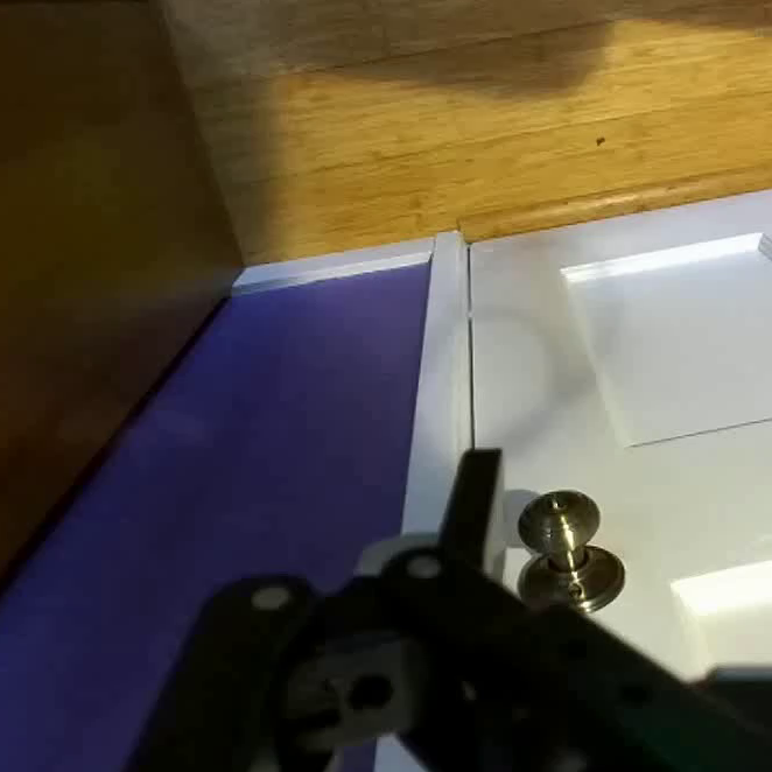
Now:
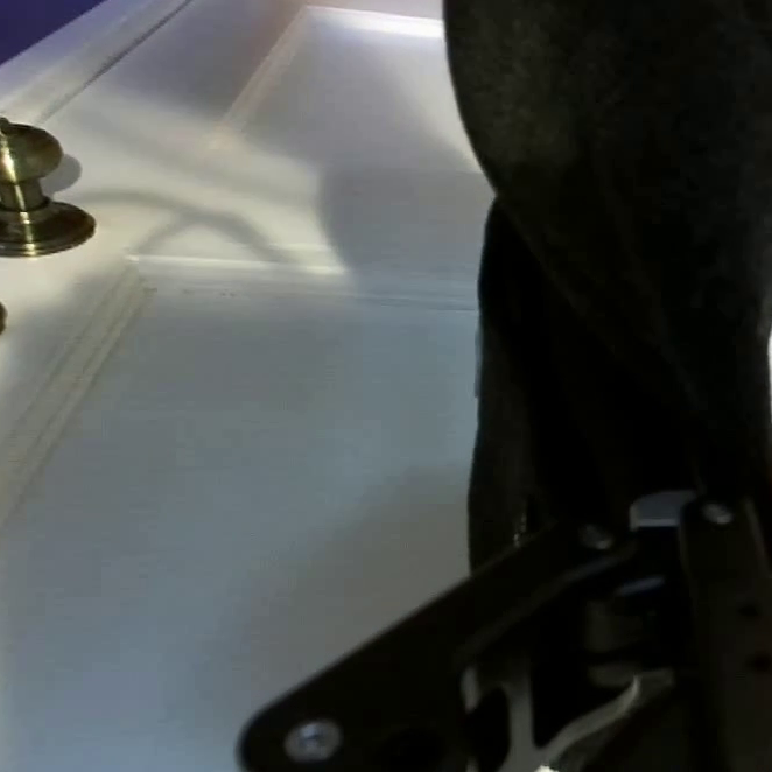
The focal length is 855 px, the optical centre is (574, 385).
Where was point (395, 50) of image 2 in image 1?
[663, 289]
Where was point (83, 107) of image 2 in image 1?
[484, 434]
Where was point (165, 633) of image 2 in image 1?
out of view
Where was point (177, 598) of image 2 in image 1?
out of view
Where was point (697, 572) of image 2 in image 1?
on the gripper
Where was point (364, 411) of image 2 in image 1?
out of view
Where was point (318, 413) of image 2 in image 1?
out of view
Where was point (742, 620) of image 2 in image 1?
on the gripper
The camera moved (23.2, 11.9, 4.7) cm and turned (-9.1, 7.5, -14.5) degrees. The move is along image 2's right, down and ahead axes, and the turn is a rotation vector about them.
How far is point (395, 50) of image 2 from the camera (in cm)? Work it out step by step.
Match in image 1: (663, 289)
Lens distortion: small
With the camera's turn undone = (663, 289) rotated by (9.1, -7.5, 14.5) degrees = (592, 162)
Shift in x = 592 - 395 = 197 px
Pixels from centre = 592 - 574 = 18 px
Depth = (focal length * move right - pixels from centre * move ahead) / shift = (855 * 23.2 - 18 * 4.7) / 197 = (19836 - 84.6) / 197 = 19751.4 / 197 = 100.3 cm
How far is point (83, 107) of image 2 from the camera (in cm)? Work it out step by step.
Match in image 1: (484, 434)
Lens distortion: small
With the camera's turn undone = (484, 434) rotated by (9.1, -7.5, 14.5) degrees = (376, 259)
Shift in x = 376 - 83 = 293 px
Pixels from centre = 376 - 574 = -198 px
Depth = (focal length * move right - pixels from centre * move ahead) / shift = (855 * 23.2 - (-198) * 4.7) / 293 = (19836 - (-930.6)) / 293 = 20766.6 / 293 = 70.9 cm
